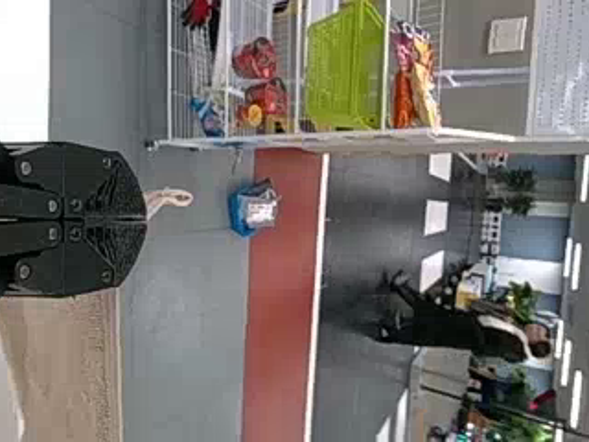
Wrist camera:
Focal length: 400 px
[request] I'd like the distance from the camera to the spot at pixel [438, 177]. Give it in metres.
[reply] I'd say 6.8 m.
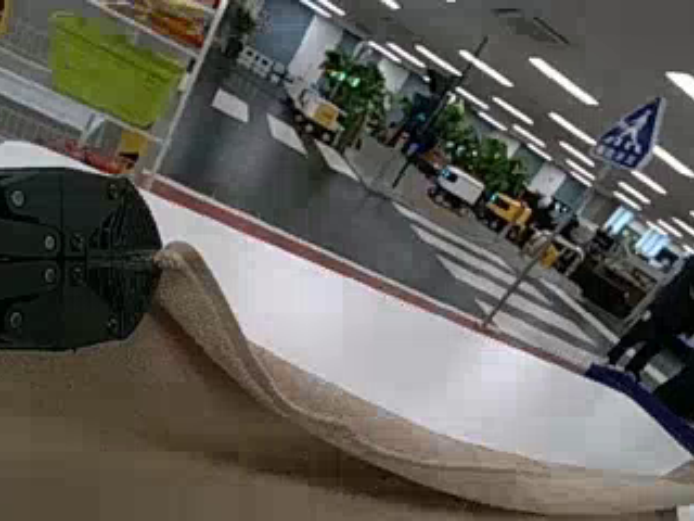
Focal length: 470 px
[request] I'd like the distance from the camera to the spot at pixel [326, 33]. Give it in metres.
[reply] I'd say 6.7 m.
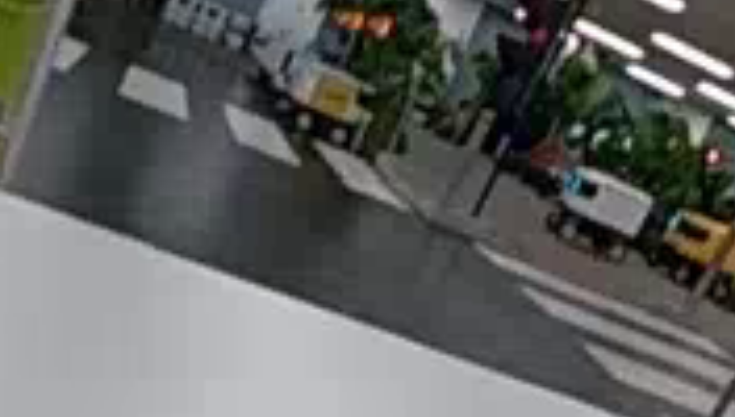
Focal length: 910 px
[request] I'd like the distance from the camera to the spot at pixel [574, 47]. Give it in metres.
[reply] I'd say 7.0 m.
